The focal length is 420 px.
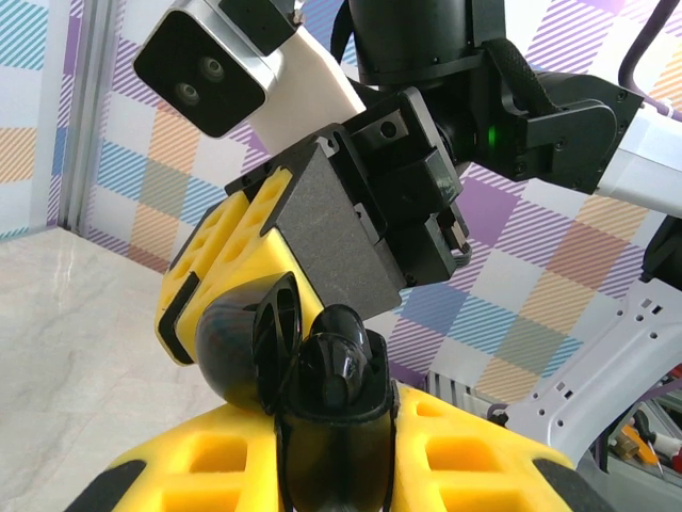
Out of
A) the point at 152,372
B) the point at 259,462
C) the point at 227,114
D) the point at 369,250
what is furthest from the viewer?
the point at 152,372

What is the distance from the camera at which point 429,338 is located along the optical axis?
0.742 meters

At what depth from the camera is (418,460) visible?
6.1 cm

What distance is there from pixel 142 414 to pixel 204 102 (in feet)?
1.344

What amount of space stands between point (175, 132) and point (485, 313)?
0.621 meters

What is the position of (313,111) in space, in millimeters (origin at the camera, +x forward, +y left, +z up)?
(169, 9, 59)

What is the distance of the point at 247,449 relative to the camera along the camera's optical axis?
6.3 centimetres

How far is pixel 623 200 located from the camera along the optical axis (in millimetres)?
264

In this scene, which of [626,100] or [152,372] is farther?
[152,372]

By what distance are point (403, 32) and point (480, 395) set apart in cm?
69.2

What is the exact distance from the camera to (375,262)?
133 mm

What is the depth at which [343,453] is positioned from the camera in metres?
0.066

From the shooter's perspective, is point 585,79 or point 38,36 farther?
point 38,36

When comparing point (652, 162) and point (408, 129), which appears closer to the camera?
point (408, 129)

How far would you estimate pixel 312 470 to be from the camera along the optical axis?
6.7 centimetres

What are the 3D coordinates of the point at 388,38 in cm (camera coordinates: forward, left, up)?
(18.9, -2.4, 9.9)

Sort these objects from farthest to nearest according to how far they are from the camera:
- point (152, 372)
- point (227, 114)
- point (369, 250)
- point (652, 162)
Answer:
point (152, 372) > point (652, 162) > point (227, 114) > point (369, 250)

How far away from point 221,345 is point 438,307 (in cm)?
68.7

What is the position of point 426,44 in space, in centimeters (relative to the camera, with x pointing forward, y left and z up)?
(18.7, -4.1, 9.6)

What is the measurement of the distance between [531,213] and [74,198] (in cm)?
80.5

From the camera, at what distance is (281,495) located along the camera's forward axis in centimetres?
7.1

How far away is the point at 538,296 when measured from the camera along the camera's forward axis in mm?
684

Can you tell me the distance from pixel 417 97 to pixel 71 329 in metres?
0.555
